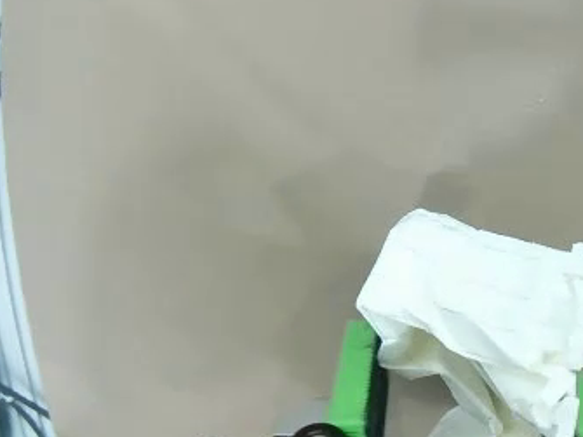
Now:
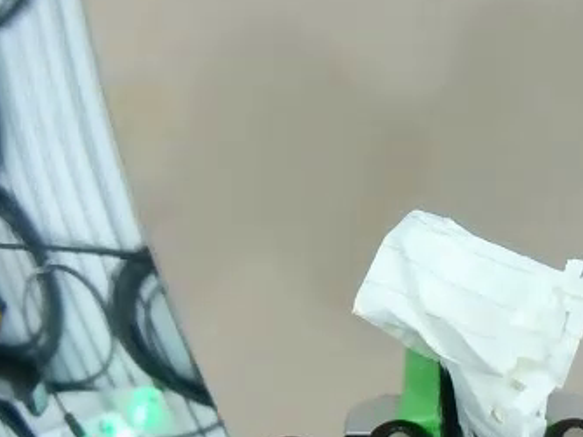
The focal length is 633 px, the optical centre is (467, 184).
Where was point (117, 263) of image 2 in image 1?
out of view
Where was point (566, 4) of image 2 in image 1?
out of view
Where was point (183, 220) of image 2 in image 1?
out of view
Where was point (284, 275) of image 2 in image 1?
out of view
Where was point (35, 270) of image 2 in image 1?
out of view
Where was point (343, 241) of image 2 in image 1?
out of view
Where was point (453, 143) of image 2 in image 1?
out of view
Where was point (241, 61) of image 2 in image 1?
out of view
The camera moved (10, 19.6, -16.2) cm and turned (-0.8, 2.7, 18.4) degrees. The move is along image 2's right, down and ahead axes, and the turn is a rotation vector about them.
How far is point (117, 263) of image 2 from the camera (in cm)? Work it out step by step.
Same point in image 1: out of view, so can't triangulate
Depth by eye ≈ 53.6 cm
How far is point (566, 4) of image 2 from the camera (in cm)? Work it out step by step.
Same point in image 1: out of view, so can't triangulate
Depth by eye ≈ 32.6 cm
